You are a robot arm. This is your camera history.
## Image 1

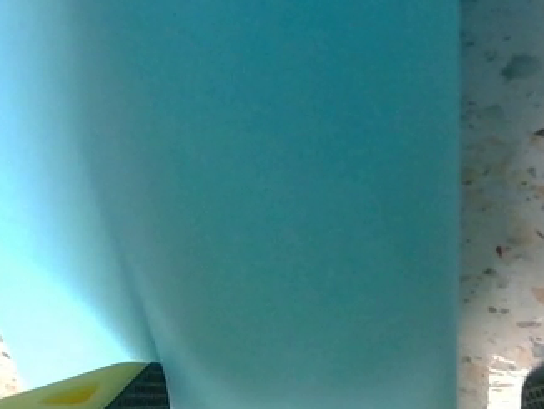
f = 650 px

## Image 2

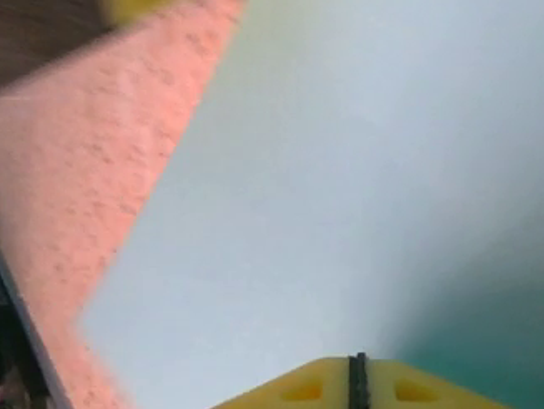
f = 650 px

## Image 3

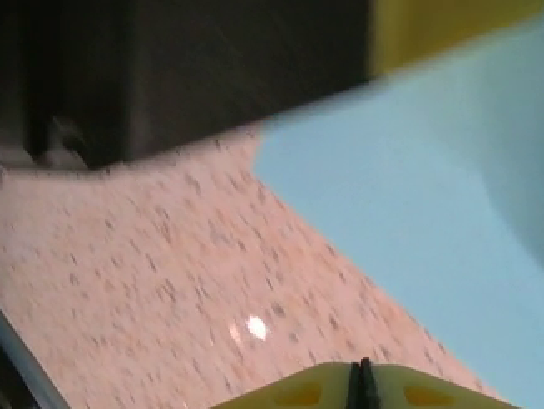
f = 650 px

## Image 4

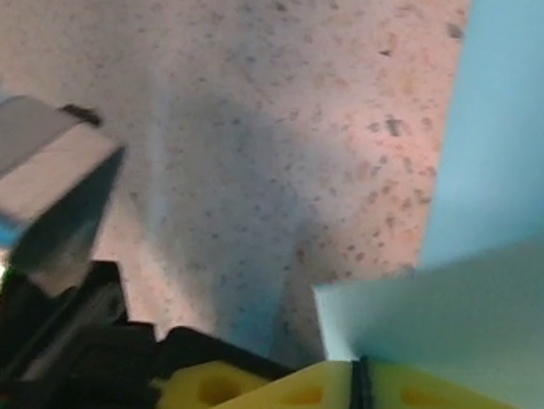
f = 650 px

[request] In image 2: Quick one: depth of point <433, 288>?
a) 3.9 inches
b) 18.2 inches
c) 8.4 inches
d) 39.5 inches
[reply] a
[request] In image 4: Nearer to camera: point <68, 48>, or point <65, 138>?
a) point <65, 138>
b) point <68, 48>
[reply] a
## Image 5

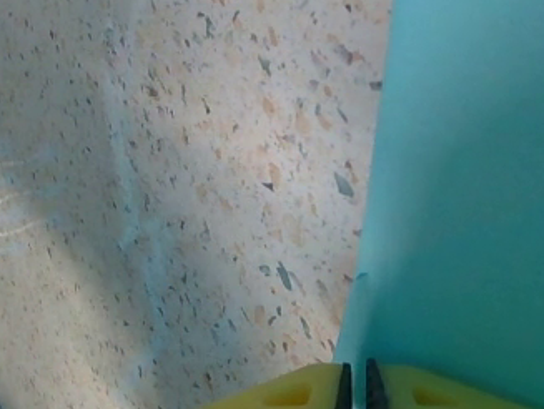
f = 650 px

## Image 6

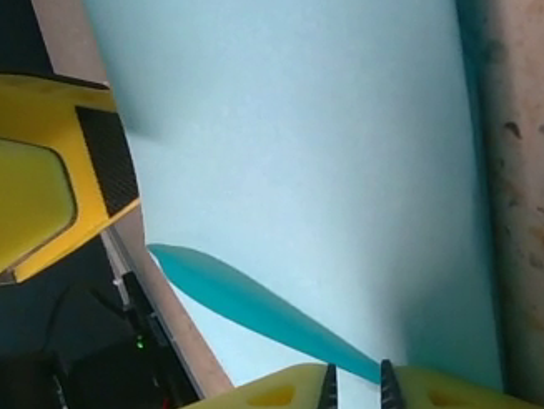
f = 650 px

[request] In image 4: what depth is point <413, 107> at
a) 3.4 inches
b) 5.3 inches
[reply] b
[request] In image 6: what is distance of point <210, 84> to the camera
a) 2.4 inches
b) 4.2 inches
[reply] b
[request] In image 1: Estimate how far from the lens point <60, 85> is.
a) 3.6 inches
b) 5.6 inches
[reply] a
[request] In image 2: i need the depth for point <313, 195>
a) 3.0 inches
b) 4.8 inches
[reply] b
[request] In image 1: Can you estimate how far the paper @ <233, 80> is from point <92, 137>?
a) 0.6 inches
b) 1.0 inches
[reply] b
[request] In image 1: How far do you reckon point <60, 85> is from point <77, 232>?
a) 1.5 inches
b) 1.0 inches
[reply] b
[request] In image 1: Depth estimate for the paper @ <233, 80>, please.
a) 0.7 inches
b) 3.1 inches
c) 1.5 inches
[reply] b
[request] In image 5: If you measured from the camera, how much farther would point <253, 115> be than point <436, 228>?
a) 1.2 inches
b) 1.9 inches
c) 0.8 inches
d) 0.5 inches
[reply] a
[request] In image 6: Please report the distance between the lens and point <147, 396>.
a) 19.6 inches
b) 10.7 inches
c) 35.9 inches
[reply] a
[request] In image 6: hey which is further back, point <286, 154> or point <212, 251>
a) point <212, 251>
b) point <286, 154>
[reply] a
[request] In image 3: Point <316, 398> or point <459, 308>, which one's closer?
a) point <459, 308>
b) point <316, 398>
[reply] b
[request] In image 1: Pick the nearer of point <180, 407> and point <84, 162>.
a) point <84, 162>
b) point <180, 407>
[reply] a
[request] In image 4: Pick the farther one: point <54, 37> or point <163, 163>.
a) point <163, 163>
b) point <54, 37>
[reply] b
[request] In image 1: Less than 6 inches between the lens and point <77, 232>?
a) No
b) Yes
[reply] b
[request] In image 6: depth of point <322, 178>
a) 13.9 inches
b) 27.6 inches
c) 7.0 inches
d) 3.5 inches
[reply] d
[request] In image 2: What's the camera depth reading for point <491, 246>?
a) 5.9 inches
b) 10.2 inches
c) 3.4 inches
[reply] c
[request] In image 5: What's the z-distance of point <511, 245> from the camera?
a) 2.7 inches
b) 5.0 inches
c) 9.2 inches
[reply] a
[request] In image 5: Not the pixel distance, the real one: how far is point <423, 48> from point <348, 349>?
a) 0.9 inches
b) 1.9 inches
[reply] b
